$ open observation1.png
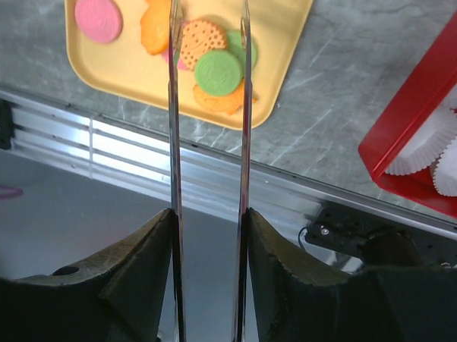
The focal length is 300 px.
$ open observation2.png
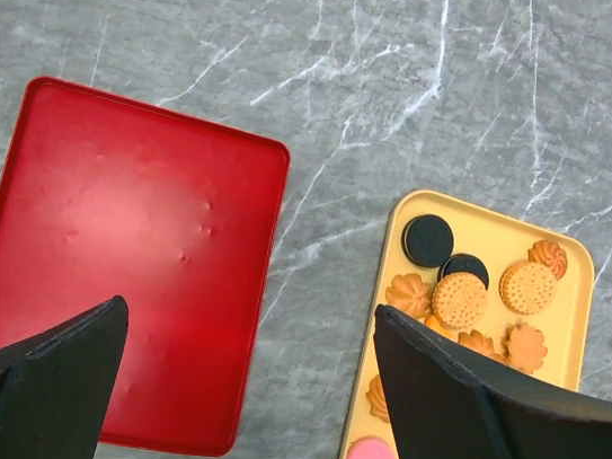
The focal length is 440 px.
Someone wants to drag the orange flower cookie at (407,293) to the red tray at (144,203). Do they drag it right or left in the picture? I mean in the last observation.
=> Left
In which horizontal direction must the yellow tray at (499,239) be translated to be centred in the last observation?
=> Left
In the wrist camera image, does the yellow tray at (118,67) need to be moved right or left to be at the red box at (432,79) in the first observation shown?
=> Right
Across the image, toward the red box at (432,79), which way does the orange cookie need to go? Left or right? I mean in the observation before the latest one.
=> Right
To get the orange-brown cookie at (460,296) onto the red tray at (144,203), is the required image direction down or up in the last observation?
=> Up
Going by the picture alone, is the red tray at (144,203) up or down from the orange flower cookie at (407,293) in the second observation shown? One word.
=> Up
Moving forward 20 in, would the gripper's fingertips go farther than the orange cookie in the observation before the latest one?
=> Yep
